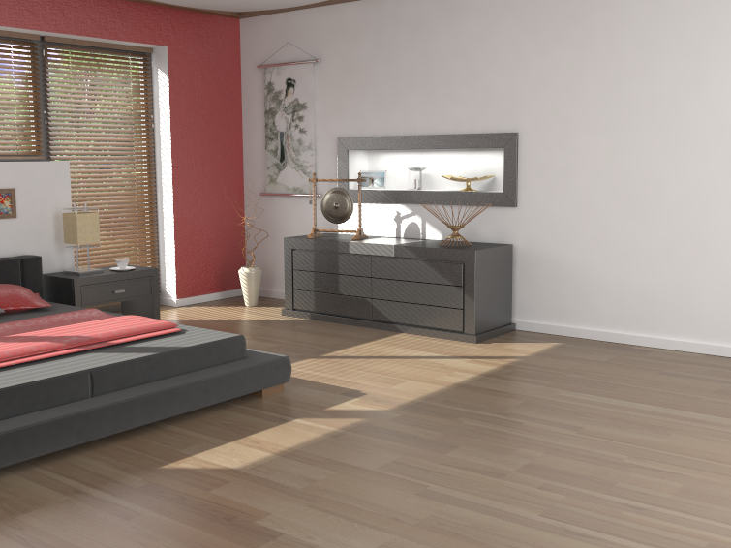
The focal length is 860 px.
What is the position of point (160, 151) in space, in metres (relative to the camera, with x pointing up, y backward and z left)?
(1.00, -7.01, 1.68)

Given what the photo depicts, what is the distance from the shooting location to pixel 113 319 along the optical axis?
4543 millimetres

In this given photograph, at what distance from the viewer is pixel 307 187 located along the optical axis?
23.3 feet

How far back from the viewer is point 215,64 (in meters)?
7.22

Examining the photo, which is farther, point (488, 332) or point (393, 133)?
point (393, 133)

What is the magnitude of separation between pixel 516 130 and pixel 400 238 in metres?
1.18

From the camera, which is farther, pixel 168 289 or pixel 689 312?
pixel 168 289

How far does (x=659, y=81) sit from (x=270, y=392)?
303cm

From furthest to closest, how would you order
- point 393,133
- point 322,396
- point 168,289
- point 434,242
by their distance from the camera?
point 168,289 → point 393,133 → point 434,242 → point 322,396

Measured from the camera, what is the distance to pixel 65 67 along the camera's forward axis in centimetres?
632

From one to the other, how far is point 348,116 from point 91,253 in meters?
2.26

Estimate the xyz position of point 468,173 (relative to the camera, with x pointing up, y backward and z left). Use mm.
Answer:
(753, -6454, -770)

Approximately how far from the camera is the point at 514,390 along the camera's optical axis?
176 inches

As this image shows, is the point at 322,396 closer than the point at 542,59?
Yes

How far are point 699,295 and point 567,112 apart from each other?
1.44m

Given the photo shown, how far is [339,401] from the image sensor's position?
4.28 metres

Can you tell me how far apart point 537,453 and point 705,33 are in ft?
9.70

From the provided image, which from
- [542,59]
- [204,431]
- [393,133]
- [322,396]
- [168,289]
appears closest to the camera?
[204,431]

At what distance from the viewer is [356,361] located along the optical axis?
5.12m

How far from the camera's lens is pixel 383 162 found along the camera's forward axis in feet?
22.7

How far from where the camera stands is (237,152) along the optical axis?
7.50 metres

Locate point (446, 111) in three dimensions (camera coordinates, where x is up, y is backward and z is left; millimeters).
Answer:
(1174, -6218, -588)

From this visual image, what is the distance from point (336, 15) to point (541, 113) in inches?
77.4
